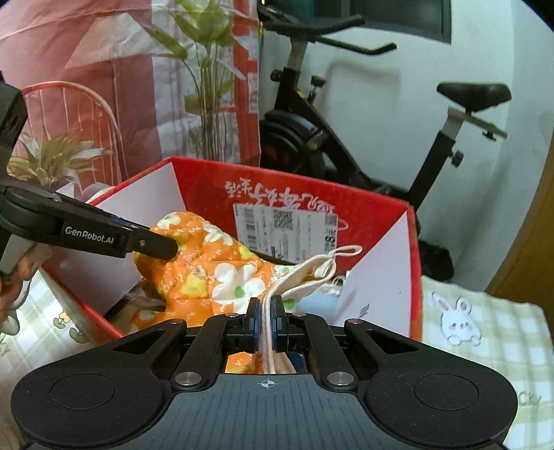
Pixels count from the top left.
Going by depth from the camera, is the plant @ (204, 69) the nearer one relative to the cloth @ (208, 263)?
No.
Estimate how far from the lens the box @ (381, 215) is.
24.6 centimeters.
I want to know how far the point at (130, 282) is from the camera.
27.4 centimeters.
